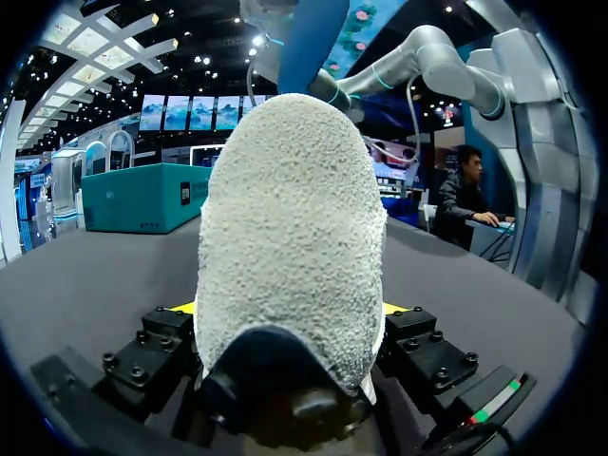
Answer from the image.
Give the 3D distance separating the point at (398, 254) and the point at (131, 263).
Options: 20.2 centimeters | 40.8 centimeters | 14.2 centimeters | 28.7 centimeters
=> 40.8 centimeters
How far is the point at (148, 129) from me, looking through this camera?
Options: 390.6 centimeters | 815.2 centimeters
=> 390.6 centimeters
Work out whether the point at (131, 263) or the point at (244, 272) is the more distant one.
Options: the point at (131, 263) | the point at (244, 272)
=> the point at (131, 263)
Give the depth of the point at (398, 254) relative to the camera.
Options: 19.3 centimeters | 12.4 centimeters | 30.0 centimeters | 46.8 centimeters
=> 30.0 centimeters
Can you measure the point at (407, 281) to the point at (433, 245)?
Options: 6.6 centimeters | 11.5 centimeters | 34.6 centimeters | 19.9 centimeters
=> 19.9 centimeters
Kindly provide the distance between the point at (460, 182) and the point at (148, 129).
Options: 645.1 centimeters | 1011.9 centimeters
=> 645.1 centimeters
